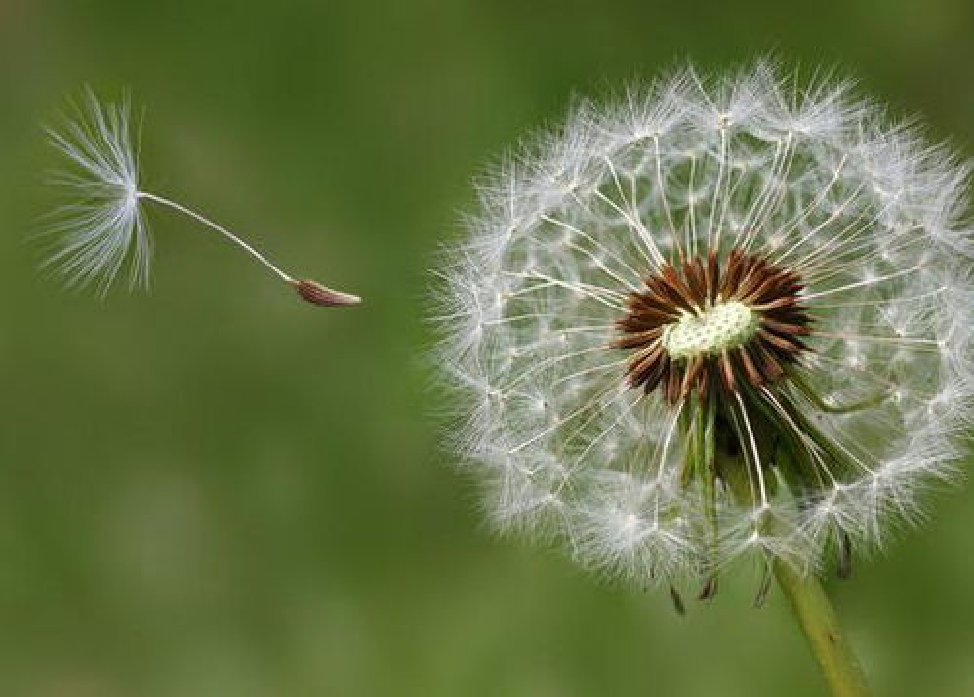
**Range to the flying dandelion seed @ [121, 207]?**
20.7 centimeters

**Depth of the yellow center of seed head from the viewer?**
19.4 centimeters

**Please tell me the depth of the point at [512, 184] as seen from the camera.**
21.1 centimeters

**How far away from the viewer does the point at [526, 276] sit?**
21.1 centimeters

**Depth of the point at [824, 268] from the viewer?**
20.4 centimeters

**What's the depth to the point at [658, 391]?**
20.1 centimeters

